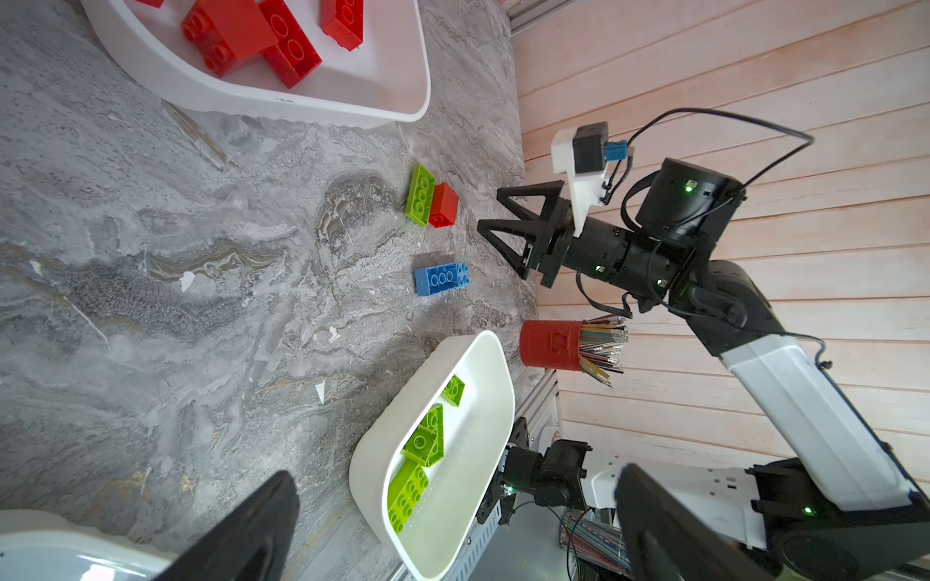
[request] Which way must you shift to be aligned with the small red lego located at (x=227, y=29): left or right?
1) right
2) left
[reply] 2)
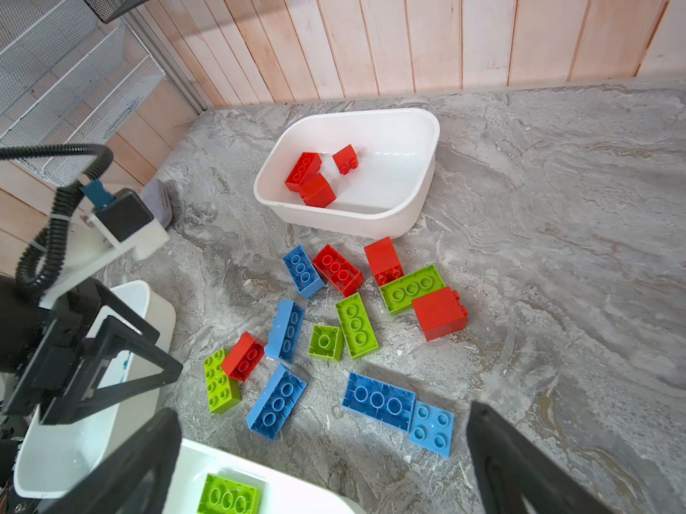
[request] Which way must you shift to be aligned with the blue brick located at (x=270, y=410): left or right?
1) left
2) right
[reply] 1)
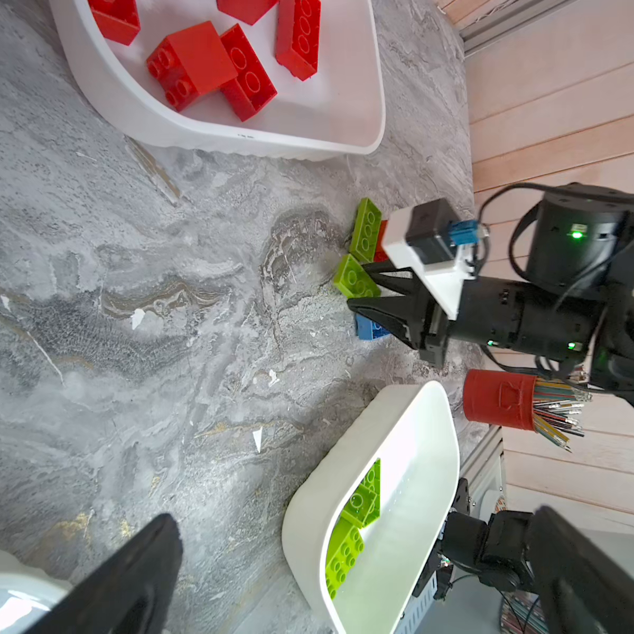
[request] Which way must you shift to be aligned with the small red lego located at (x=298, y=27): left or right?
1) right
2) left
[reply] 2)
